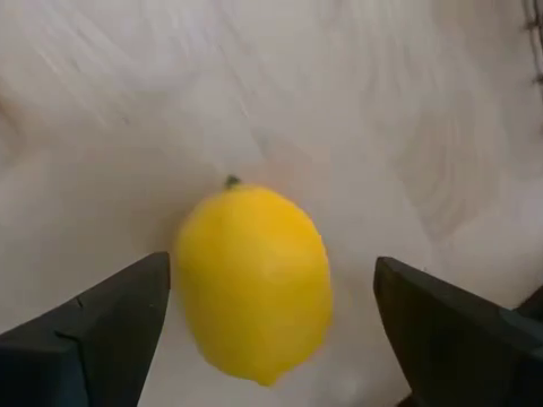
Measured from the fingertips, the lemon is 9 mm away.
